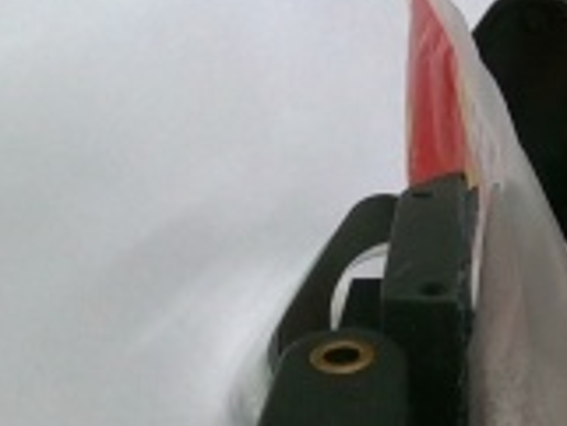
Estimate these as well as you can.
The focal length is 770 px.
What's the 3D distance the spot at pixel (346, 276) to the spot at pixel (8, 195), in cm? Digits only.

13.9

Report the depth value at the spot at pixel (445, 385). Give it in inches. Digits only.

3.1

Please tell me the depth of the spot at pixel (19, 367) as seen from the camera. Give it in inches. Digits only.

11.1

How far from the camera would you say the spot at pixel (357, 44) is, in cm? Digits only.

37.2

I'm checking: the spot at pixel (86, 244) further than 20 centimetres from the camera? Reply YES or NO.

YES.

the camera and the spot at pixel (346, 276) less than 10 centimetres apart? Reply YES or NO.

NO.

